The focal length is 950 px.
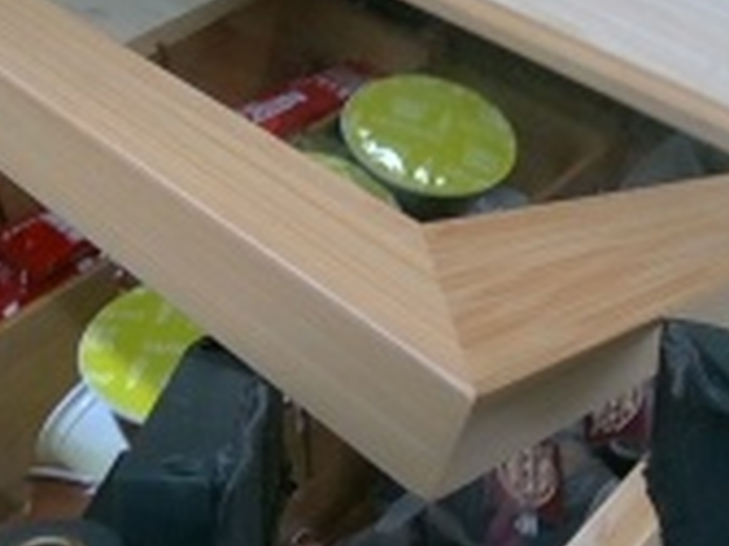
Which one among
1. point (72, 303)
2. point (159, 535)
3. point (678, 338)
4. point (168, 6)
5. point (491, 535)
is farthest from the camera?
point (168, 6)

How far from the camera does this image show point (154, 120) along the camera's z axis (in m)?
0.109

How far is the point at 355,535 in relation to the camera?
236 millimetres

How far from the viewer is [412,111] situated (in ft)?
0.958

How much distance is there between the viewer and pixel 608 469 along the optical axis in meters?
0.223

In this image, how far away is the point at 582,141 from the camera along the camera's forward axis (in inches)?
11.39

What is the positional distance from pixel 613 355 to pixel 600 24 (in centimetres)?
40.8

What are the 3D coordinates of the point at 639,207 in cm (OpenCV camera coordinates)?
(4.4, -1.0, 15.2)

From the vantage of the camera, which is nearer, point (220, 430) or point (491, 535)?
point (220, 430)

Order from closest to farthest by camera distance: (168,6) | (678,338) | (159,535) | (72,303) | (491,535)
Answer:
(159,535) → (678,338) → (491,535) → (72,303) → (168,6)

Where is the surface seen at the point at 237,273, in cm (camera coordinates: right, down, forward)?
(-1.2, 0.0, 9.0)

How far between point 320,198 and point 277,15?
238 millimetres

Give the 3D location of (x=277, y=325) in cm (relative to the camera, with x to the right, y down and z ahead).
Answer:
(-0.8, 0.5, 8.9)

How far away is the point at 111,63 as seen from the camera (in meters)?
0.131

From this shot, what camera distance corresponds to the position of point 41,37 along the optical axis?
0.132m

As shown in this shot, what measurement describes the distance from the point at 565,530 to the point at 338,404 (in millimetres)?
136

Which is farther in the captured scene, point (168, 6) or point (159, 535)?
point (168, 6)

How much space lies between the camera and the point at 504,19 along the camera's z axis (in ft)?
1.047

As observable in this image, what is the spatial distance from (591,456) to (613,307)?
0.423 feet

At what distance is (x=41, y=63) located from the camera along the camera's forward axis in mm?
118

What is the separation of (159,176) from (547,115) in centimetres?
22.2

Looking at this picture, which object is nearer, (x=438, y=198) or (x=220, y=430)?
(x=220, y=430)

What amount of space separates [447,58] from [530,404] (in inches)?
9.75
